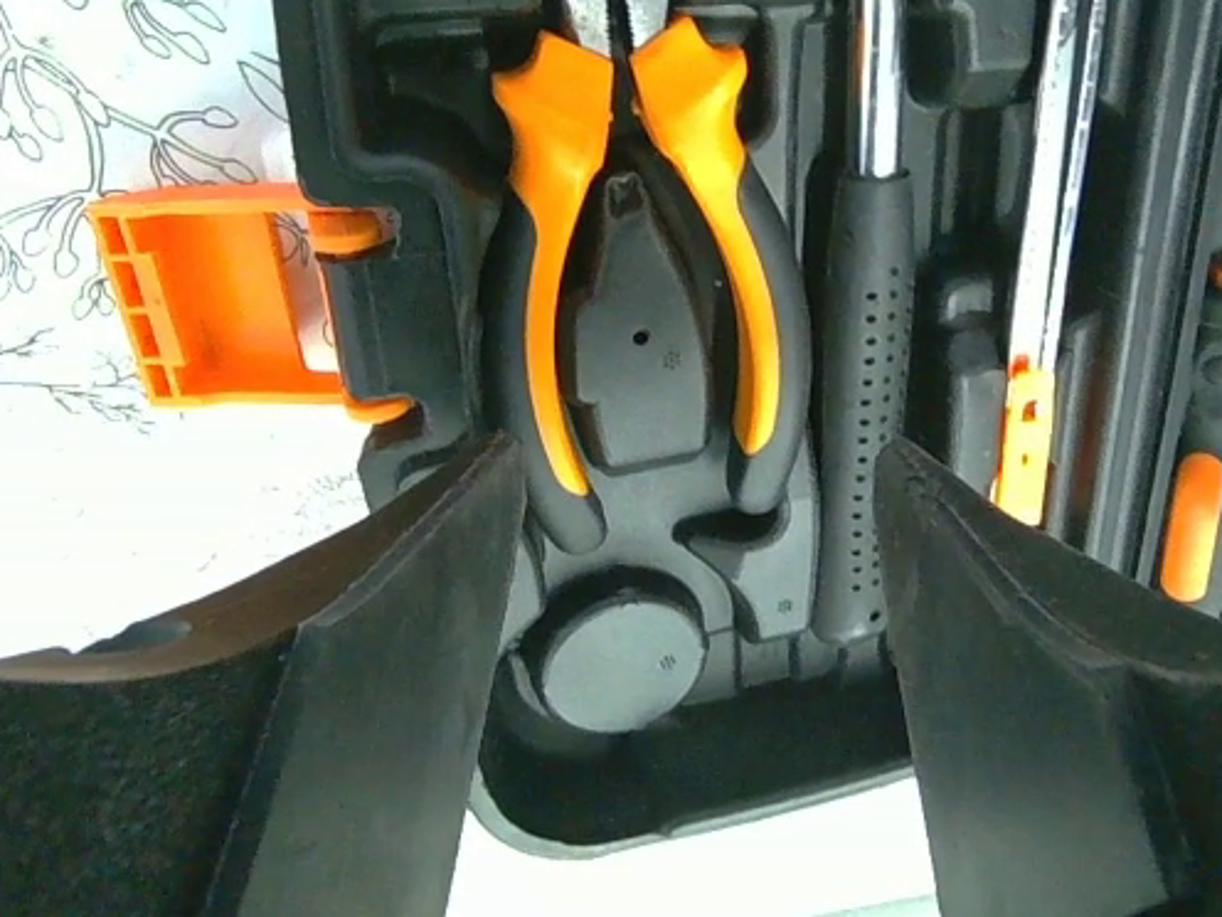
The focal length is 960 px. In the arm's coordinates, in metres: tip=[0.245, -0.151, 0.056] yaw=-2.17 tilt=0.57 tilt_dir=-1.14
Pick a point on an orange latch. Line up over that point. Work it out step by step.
Orange latch: at (200, 282)
Where the gripper would land: (652, 388)
Gap right in the picture ≈ -0.073 m
Gap up in the picture ≈ 0.022 m
Picture right, in the arm's axes = (cos(yaw), sin(yaw)) = (cos(-2.17), sin(-2.17)) = (-0.564, -0.826)
Picture up, in the arm's axes = (-sin(yaw), cos(yaw)) = (0.826, -0.564)
Move = gap right * picture right + gap up * picture up = -0.073 * (-0.564, -0.826) + 0.022 * (0.826, -0.564) = (0.059, 0.048) m
New position = tip + move = (0.245, -0.151) + (0.059, 0.048) = (0.304, -0.103) m
Distance to move = sqrt(0.059^2 + 0.048^2) = 0.076 m
Already lined up (within 0.02 m)? 0.076 >= 0.02, so no
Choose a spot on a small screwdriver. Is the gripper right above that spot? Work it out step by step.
Small screwdriver: at (1218, 523)
Where the gripper would land: (652, 388)
Gap right in the picture ≈ 0.128 m
Gap up in the picture ≈ -0.048 m
Picture right, in the arm's axes = (cos(yaw), sin(yaw)) = (cos(-2.17), sin(-2.17)) = (-0.564, -0.826)
Picture up, in the arm's axes = (-sin(yaw), cos(yaw)) = (0.826, -0.564)
Move = gap right * picture right + gap up * picture up = 0.128 * (-0.564, -0.826) + (-0.048) * (0.826, -0.564) = (-0.112, -0.079) m
New position = tip + move = (0.245, -0.151) + (-0.112, -0.079) = (0.133, -0.230) m
Distance to move = sqrt((-0.112)^2 + (-0.079)^2) = 0.137 m
Lined up (within 0.02 m)? 0.137 >= 0.02, so no
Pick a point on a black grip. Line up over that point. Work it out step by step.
Black grip: at (868, 301)
Where the gripper would land: (652, 388)
Gap right in the picture ≈ 0.040 m
Gap up in the picture ≈ 0.012 m
Picture right, in the arm's axes = (cos(yaw), sin(yaw)) = (cos(-2.17), sin(-2.17)) = (-0.564, -0.826)
Picture up, in the arm's axes = (-sin(yaw), cos(yaw)) = (0.826, -0.564)
Move = gap right * picture right + gap up * picture up = 0.040 * (-0.564, -0.826) + 0.012 * (0.826, -0.564) = (-0.013, -0.040) m
New position = tip + move = (0.245, -0.151) + (-0.013, -0.040) = (0.232, -0.191) m
Distance to move = sqrt((-0.013)^2 + (-0.040)^2) = 0.042 m
Already lined up (within 0.02 m)? 0.042 >= 0.02, so no
